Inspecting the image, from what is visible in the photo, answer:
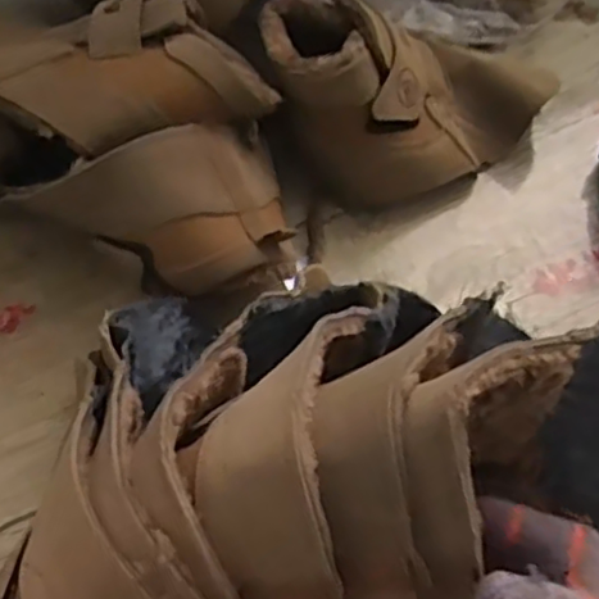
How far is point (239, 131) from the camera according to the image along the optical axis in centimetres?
57.7

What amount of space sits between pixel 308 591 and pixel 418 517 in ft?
0.20

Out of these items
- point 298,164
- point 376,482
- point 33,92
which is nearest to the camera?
point 376,482

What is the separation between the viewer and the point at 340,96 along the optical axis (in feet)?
1.89

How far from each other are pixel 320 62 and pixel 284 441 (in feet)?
1.02

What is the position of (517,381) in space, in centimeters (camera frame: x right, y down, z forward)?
(9.8, 3.7, 37.3)

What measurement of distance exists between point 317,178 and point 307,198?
0.02m

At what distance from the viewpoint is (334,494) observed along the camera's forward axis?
0.36 meters

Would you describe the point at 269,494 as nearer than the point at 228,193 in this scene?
Yes

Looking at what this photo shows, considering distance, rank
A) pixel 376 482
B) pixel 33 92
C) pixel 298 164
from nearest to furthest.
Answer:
pixel 376 482 → pixel 33 92 → pixel 298 164

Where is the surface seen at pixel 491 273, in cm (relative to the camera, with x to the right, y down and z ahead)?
(14.0, -1.8, 60.9)

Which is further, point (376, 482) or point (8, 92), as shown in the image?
point (8, 92)

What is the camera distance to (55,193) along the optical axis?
1.759 ft

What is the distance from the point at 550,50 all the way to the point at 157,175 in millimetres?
410

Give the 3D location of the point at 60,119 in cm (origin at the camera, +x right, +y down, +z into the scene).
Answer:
(-15.5, -11.7, 52.2)

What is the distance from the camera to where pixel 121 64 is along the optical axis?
53.6cm

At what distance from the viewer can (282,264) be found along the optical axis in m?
0.54

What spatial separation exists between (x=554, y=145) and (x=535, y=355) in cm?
36.6

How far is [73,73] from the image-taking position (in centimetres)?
53.4

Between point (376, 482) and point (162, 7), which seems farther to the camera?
point (162, 7)

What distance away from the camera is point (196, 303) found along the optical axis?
0.54 metres

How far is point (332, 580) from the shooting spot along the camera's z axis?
362 millimetres

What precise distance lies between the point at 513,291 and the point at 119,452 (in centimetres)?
33.9
